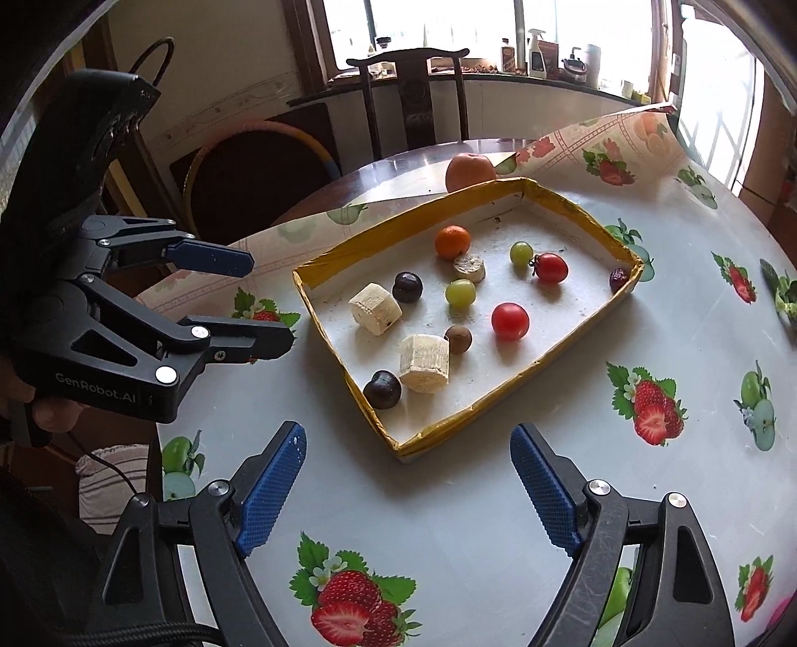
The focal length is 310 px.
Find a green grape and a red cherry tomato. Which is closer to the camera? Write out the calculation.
Green grape: pixel (461, 293), depth ≈ 25.3 cm
Red cherry tomato: pixel (510, 320), depth ≈ 22.3 cm
Depths: 22.3 < 25.3
Closer to the camera: red cherry tomato
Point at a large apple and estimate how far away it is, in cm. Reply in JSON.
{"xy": [468, 169], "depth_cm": 34.0}
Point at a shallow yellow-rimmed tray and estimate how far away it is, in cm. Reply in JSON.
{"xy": [502, 212], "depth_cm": 34.1}
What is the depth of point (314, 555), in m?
0.158
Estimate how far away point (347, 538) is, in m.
0.164
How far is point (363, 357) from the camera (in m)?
0.245
